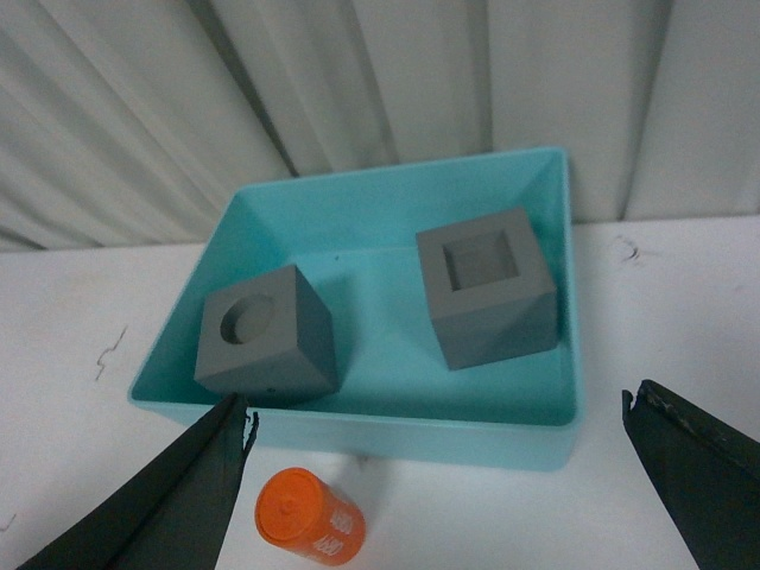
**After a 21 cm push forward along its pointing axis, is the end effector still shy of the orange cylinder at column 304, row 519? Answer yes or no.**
no

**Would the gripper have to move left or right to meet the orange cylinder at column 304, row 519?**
left

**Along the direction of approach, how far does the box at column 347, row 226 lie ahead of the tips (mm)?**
381 mm

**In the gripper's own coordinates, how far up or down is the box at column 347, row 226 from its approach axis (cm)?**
11.8 cm down

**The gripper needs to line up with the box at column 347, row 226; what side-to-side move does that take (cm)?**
4.4 cm left

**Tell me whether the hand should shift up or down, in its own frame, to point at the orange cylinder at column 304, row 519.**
down

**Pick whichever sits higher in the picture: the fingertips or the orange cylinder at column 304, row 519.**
the fingertips

